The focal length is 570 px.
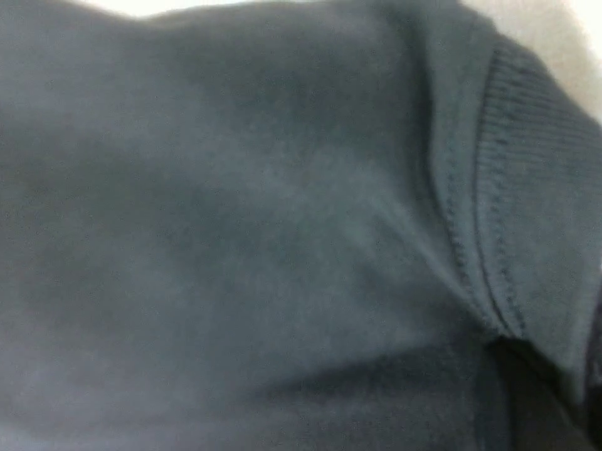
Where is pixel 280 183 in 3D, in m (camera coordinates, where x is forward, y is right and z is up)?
(0.123, -0.004, 0.009)

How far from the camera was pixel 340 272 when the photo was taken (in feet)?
0.418

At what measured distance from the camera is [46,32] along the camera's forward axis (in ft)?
0.392

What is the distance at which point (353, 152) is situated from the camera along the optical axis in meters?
0.119

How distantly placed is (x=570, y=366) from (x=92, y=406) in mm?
113

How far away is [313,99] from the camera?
119mm

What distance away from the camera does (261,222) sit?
126 mm

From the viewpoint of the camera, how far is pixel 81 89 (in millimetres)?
123

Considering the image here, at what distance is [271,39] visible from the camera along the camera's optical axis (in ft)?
0.387

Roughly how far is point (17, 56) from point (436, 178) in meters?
0.090

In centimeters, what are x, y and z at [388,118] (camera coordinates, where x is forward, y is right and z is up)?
(11.9, 1.8, 2.2)

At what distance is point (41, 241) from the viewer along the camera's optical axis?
0.444ft

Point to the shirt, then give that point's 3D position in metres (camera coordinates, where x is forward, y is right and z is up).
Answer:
[228, 219], at (0.127, -0.016, 0.001)

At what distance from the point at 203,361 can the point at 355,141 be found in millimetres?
65

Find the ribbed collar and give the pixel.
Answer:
[542,187]

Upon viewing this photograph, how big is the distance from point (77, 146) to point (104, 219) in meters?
0.017
